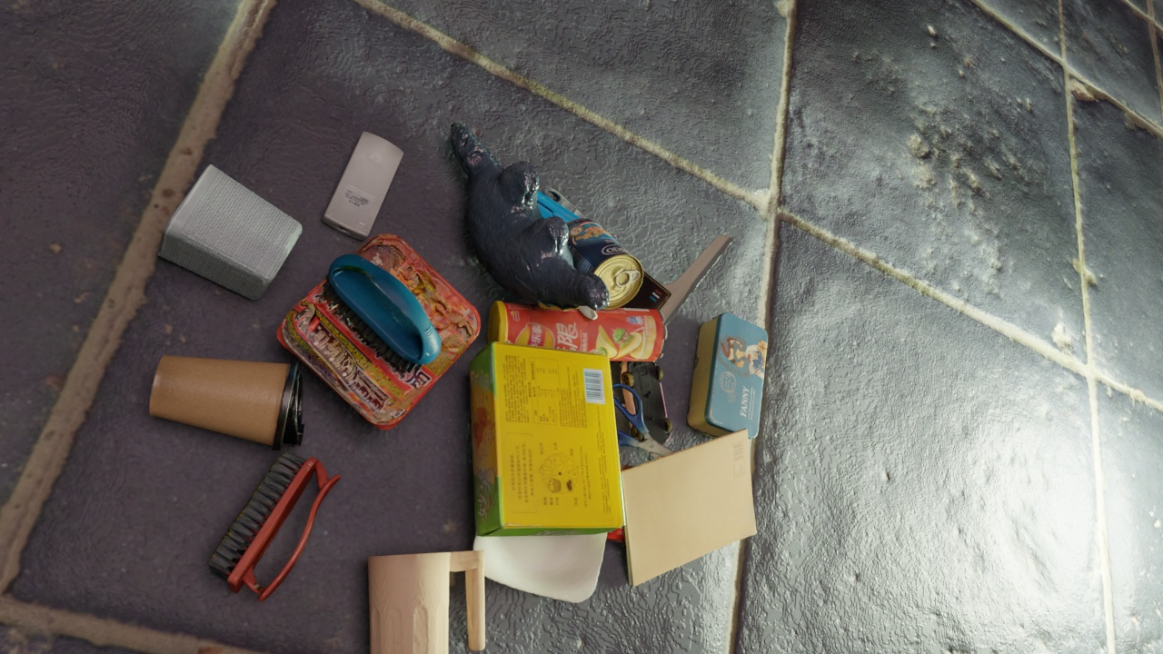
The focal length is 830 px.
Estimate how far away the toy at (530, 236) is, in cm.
100.9
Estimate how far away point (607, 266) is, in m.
1.011
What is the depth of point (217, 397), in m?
0.788
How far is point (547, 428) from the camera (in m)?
0.917
